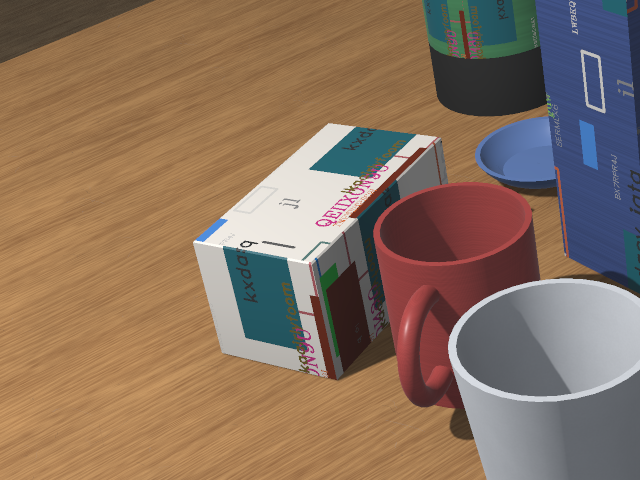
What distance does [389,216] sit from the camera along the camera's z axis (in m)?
0.703

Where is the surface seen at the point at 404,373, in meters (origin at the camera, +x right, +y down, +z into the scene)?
(0.036, 0.057, 0.646)

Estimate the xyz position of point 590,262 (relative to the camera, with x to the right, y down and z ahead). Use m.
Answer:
(0.139, 0.012, 0.771)

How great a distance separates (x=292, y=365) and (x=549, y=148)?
23.5 cm

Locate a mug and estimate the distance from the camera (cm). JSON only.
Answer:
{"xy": [452, 284], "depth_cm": 65.9}

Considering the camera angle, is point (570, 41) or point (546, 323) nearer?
point (546, 323)

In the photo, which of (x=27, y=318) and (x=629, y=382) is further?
(x=27, y=318)

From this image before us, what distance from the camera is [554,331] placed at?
0.586 m

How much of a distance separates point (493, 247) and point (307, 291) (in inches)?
3.68

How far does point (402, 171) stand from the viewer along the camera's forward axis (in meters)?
0.756

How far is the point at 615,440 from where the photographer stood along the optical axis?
532 millimetres

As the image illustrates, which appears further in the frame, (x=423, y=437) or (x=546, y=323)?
(x=423, y=437)

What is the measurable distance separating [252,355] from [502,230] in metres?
0.142

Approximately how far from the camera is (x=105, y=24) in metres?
1.199

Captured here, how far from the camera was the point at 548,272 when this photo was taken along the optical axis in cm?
77.9

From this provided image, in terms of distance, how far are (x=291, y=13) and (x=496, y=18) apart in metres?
0.277

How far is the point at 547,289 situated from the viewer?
1.897 ft

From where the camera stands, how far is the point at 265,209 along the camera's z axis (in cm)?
74.8
